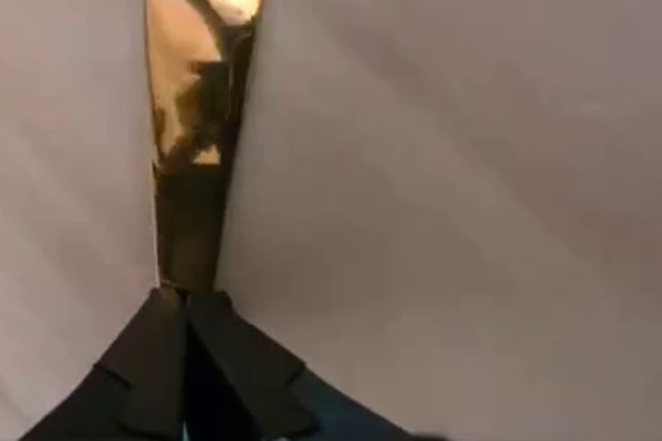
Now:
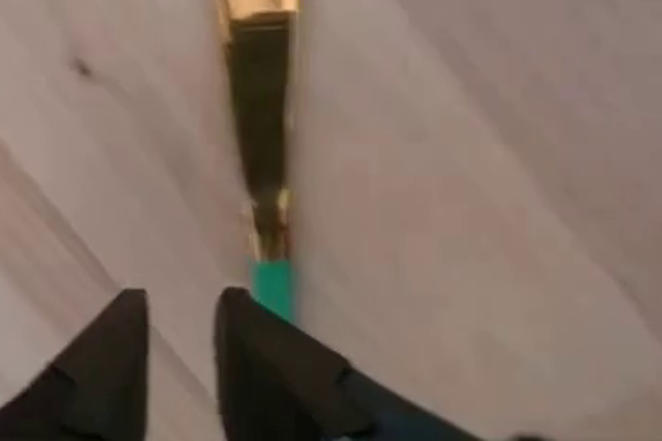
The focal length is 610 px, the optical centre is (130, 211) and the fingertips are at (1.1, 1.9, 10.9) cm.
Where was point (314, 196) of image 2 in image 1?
[249, 276]
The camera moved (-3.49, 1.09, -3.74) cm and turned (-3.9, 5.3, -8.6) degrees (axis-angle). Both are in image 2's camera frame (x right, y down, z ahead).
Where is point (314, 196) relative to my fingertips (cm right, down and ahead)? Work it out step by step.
Match in image 1: (249, 276)
Lens distortion: small
Corrected for the turn = (249, 276) rotated by (3.9, -5.3, 8.6) degrees = (183, 246)
Parallax in x = 183 - 314 = -131 px
Pixels from centre = 183 - 130 = 53 px
Depth = (focal length × move right - pixels from centre × move ahead) / parallax = (610 × (-3.49) - 53 × (-3.74)) / (-131) = (-2128.9 - (-198.22)) / (-131) = -1930.68 / (-131) = 14.7 cm
Right of the camera = (x - centre x) × depth / focal length = (314 - 130) × 14.7 / 610 = 4.4 cm
Down from the camera = (y - centre y) × depth / focal length = (196 - 211) × 14.7 / 610 = -0.4 cm
Offset = (right, down, depth) - fingertips = (4.4, -0.4, 14.7) - (1.1, 1.9, 10.9) = (3.3, -2.3, 3.8) cm
Between the fingers? no
